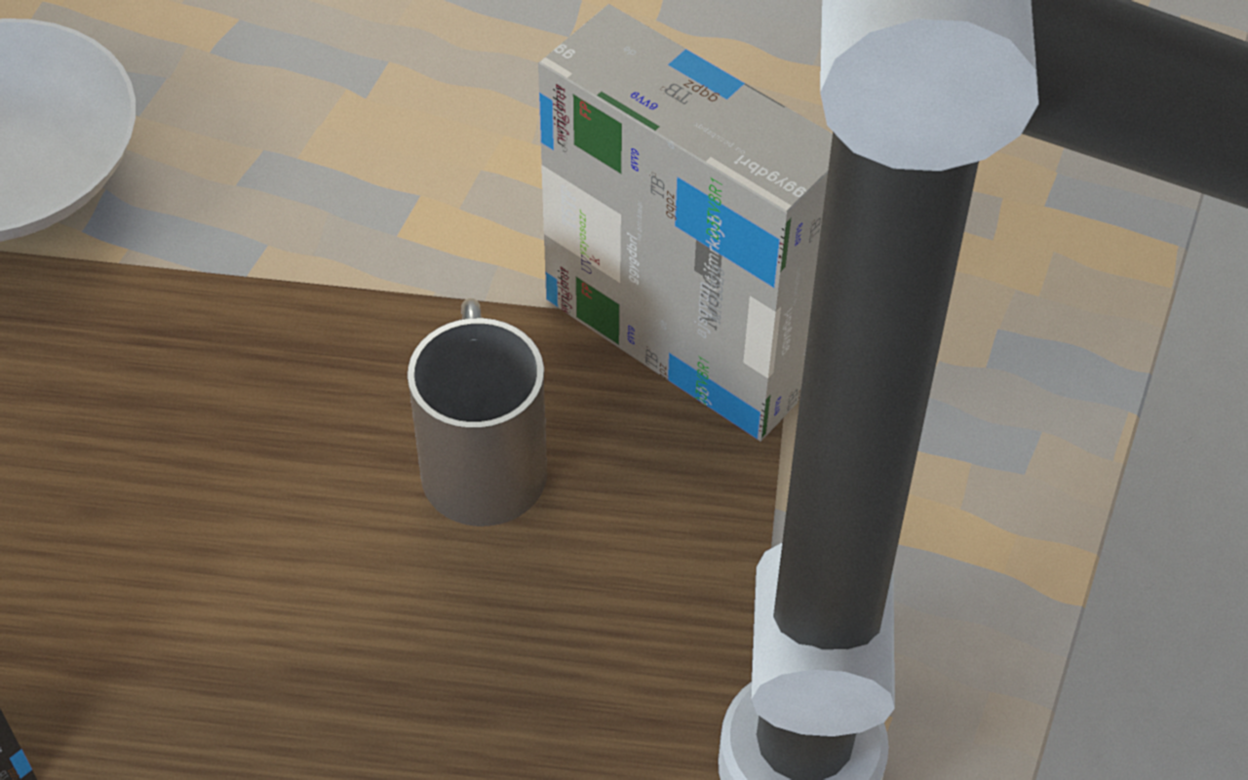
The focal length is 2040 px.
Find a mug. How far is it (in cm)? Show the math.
Location: (479, 389)
Edge pixels: (466, 299), (495, 525)
Size in the image = √((495 - 466)² + (525 - 299)²) = 228 px
Physical size ≈ 12.0 cm
Depth = focal length · physical size / size in the image = 2040 · 12.0 / 228 = 107.4 cm
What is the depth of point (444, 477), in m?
1.06
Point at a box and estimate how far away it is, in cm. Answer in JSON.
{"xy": [682, 214], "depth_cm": 102.4}
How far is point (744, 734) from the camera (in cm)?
97.6
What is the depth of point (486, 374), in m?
1.08
